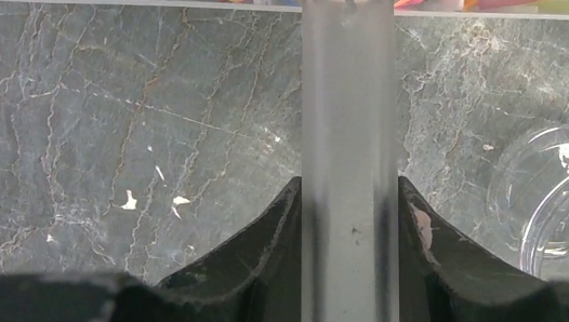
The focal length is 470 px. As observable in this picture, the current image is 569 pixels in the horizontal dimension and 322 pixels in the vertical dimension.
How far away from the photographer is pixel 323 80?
115mm

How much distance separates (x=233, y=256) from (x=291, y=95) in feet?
0.475

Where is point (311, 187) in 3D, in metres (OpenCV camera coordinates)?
(0.007, 0.006, 0.117)

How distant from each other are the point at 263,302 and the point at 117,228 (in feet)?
0.672

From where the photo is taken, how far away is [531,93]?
0.215 metres

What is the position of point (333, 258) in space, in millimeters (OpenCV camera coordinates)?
(12, 23, 113)

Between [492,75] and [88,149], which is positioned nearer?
[492,75]

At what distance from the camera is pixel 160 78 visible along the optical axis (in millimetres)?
227

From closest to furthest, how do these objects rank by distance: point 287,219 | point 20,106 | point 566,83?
point 287,219, point 566,83, point 20,106

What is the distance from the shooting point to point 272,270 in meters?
0.081

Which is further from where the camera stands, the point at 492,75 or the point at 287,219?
the point at 492,75

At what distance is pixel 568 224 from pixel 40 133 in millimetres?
274

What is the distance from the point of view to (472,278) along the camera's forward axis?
71 millimetres

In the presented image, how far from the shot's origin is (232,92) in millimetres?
227

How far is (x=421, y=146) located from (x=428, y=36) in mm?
55

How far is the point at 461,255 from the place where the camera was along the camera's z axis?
0.273ft

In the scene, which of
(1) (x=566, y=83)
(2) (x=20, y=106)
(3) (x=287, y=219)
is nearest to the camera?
(3) (x=287, y=219)

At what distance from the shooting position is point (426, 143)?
0.748ft

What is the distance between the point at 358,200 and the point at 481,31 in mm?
139

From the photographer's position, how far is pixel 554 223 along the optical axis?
238mm

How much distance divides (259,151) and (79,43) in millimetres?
95

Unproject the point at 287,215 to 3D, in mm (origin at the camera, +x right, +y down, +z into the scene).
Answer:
(1, 13, 111)

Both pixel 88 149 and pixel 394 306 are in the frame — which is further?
pixel 88 149
